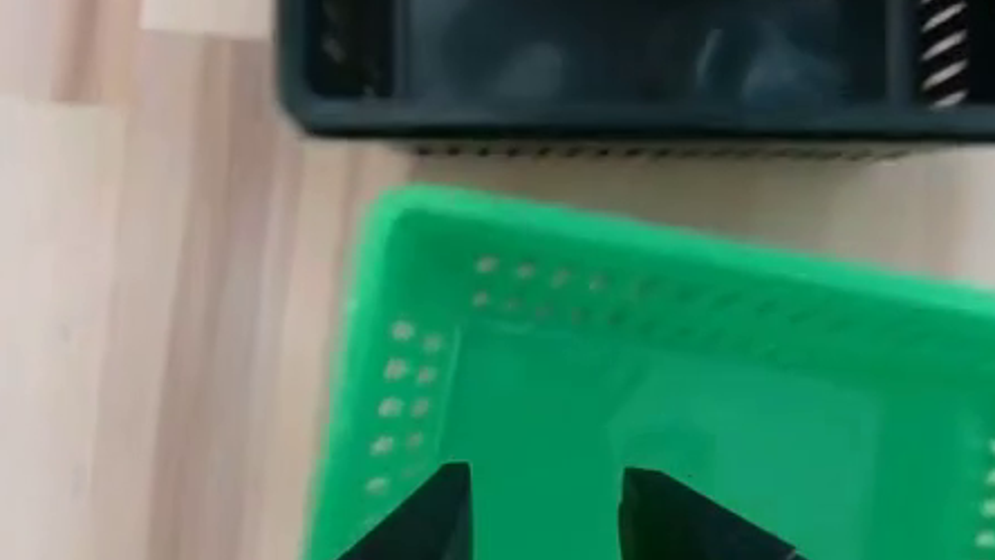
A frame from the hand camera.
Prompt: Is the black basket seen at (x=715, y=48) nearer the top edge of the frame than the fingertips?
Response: Yes.

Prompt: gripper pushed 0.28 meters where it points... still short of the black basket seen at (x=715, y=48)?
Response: No

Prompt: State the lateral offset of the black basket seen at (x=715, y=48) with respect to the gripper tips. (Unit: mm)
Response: 55 millimeters to the right to line up with the black basket seen at (x=715, y=48).

